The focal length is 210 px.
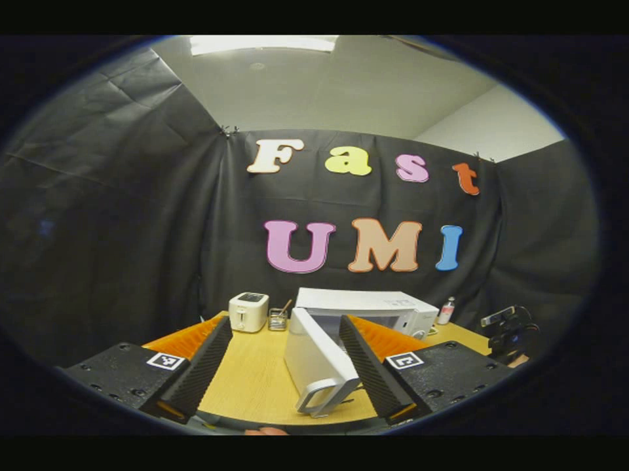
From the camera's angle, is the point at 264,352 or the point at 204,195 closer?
the point at 264,352

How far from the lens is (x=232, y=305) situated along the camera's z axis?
67.1cm

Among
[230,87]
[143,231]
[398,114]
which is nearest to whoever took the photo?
[143,231]

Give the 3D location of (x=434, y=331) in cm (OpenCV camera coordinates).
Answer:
(55.1, 47.2, 73.1)

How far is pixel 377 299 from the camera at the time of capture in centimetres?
61.3

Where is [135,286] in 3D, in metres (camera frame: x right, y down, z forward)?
(-0.586, 0.197, 0.487)

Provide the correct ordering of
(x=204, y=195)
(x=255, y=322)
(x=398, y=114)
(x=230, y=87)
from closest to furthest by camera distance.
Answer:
(x=255, y=322)
(x=204, y=195)
(x=230, y=87)
(x=398, y=114)

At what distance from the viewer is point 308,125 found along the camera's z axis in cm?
189.6

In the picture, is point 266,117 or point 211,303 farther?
point 266,117

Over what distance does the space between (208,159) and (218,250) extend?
0.52 m

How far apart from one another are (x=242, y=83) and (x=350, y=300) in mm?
2205

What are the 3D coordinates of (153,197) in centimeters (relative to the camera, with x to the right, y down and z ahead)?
(-54.9, -15.4, 55.6)

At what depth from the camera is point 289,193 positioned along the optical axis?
94.4 centimetres

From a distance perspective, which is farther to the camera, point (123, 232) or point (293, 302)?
point (293, 302)

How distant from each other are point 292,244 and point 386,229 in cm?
44.2

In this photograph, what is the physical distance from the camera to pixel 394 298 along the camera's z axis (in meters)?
0.65

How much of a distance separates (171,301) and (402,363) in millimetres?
916

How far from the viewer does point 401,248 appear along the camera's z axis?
93.2cm

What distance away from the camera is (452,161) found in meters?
0.95

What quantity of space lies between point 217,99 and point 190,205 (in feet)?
5.69

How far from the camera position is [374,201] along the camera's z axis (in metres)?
0.94

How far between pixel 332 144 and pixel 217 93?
5.363ft

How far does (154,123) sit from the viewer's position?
45.9 cm
